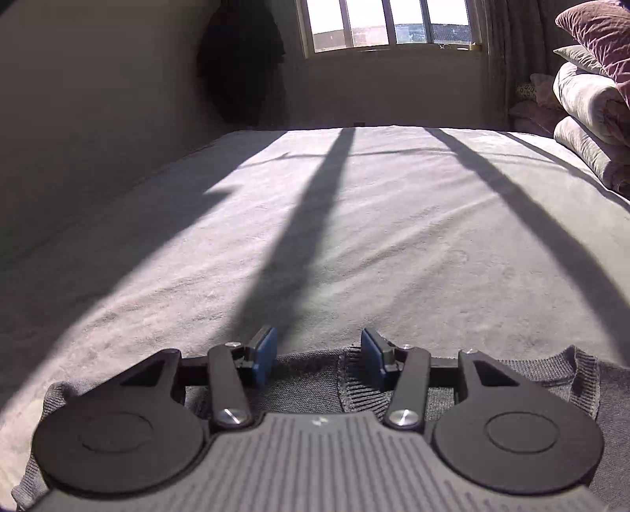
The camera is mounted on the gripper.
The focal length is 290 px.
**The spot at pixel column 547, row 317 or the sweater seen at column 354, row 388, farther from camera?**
Measured from the camera, the farther of the spot at pixel column 547, row 317 and the sweater seen at column 354, row 388 is the spot at pixel column 547, row 317.

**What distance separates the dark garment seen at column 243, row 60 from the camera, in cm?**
Measured from the camera, the dark garment seen at column 243, row 60 is 162.9cm away.

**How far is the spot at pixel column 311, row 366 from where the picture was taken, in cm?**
In camera coordinates, the spot at pixel column 311, row 366 has a depth of 17.8cm.

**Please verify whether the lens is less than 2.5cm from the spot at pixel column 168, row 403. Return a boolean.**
false

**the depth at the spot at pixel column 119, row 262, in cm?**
By my estimate, the spot at pixel column 119, row 262 is 36.0cm from the camera.

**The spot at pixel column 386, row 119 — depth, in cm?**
Along the camera's viewing axis, the spot at pixel column 386, row 119 is 191.7cm out.

